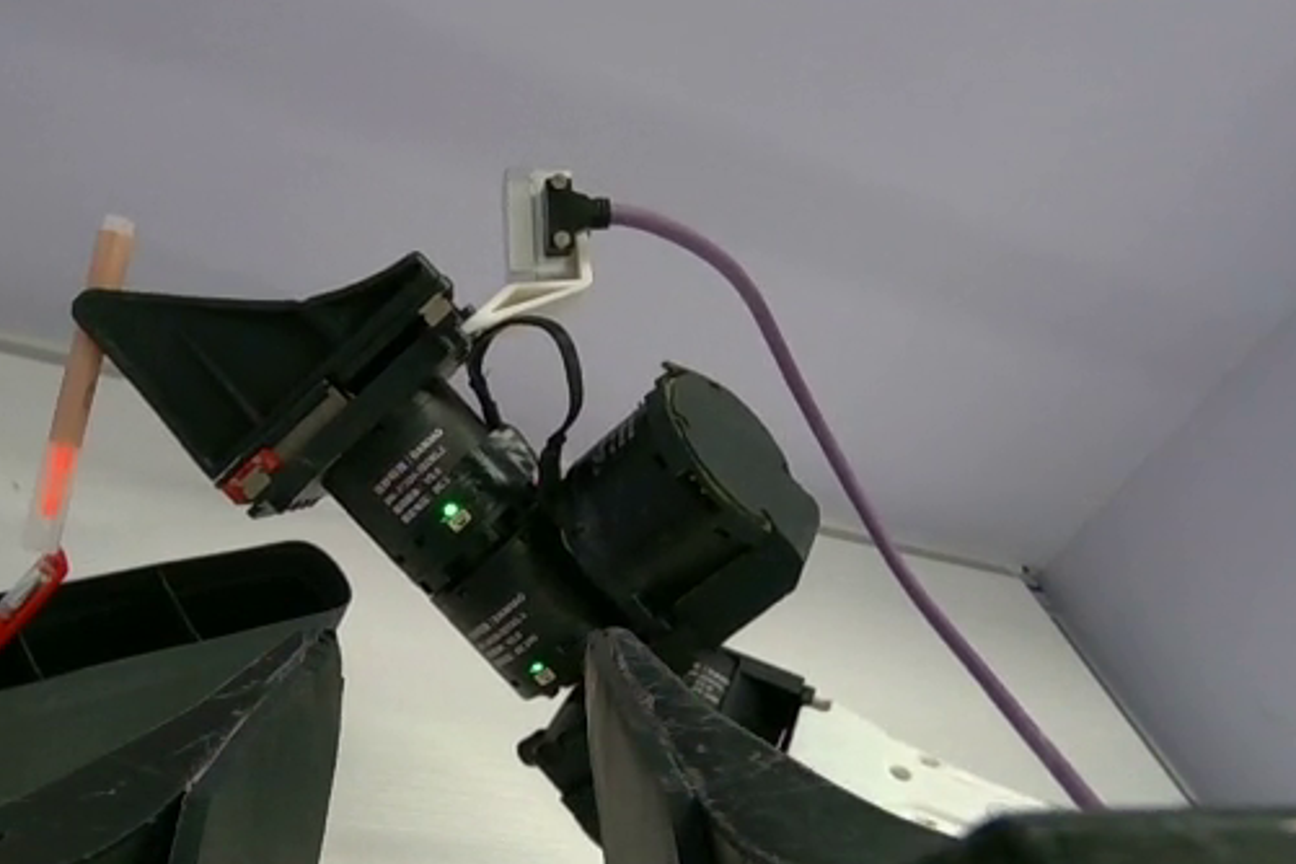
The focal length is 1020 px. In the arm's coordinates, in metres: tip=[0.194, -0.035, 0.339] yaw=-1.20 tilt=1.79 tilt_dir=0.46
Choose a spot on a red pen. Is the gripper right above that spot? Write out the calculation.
Red pen: pixel (11, 611)
Where the gripper would land: below the image
Offset right in the image ≈ -0.121 m
Offset up in the image ≈ 0.195 m
Image right, in the arm's axes = (cos(yaw), sin(yaw)) = (cos(-1.20), sin(-1.20)) = (0.362, -0.932)
Image up, in the arm's axes = (-sin(yaw), cos(yaw)) = (0.932, 0.362)
Move = offset right × image right + offset up × image up = -0.121 × (0.362, -0.932) + 0.195 × (0.932, 0.362) = (0.138, 0.183) m
Target = tip + move = (0.194, -0.035) + (0.138, 0.183) = (0.332, 0.148) m
Distance to move = √(0.138² + 0.183²) = 0.229 m
Lined up (within 0.02 m)? 0.229 ≥ 0.02, so no
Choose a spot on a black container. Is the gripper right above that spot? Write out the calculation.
Black container: pixel (125, 650)
Where the gripper would land: below the image
Offset right in the image ≈ -0.079 m
Offset up in the image ≈ 0.225 m
Image right, in the arm's axes = (cos(yaw), sin(yaw)) = (cos(-1.20), sin(-1.20)) = (0.362, -0.932)
Image up, in the arm's axes = (-sin(yaw), cos(yaw)) = (0.932, 0.362)
Move = offset right × image right + offset up × image up = -0.079 × (0.362, -0.932) + 0.225 × (0.932, 0.362) = (0.181, 0.155) m
Target = tip + move = (0.194, -0.035) + (0.181, 0.155) = (0.375, 0.120) m
Distance to move = √(0.181² + 0.155²) = 0.238 m
Lined up (within 0.02 m)? 0.238 ≥ 0.02, so no
